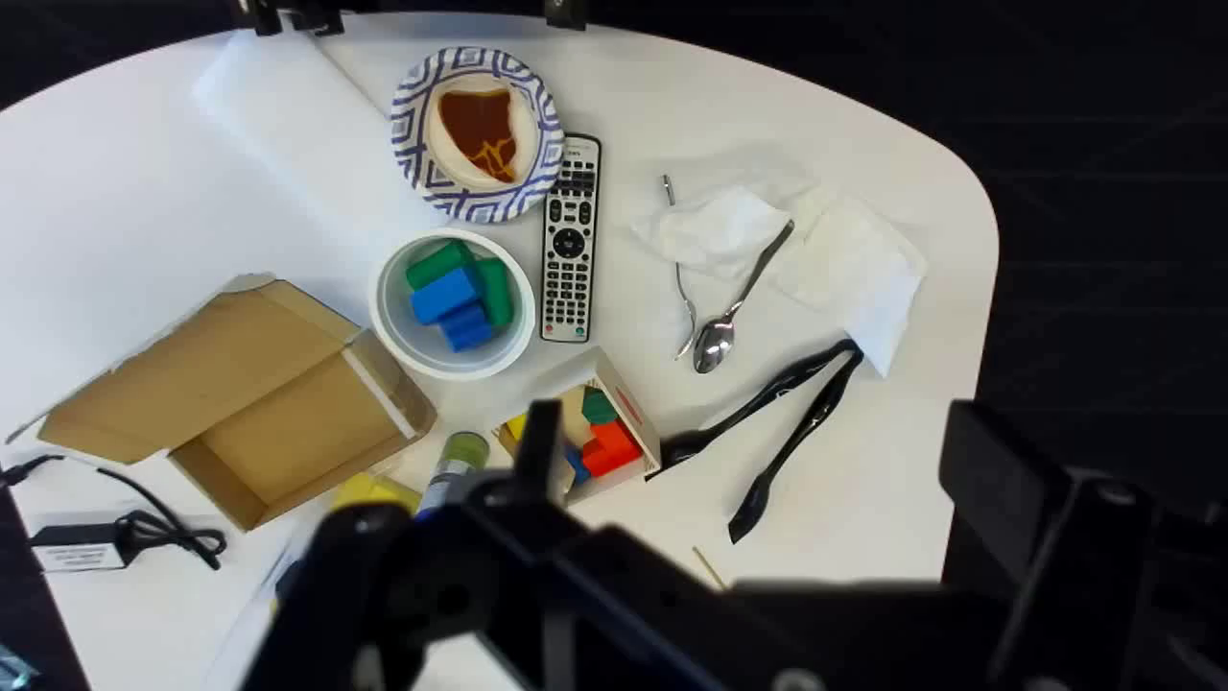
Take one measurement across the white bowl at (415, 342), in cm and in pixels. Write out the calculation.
Actual span ~ 15.3 cm
Edge pixels: (401, 247), (505, 368)
Span in the image = sqrt((505 - 401)**2 + (368 - 247)**2) = 160 px
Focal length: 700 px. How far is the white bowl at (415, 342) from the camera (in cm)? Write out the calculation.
Distance from the camera = focal length * actual span / span in the image = 700 * 15.3 / 160 = 66.9 cm
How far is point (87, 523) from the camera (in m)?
0.88
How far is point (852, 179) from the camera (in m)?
0.68
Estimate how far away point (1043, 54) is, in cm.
134.1
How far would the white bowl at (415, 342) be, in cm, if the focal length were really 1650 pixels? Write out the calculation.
Distance from the camera = focal length * actual span / span in the image = 1650 * 15.3 / 160 = 157.8 cm
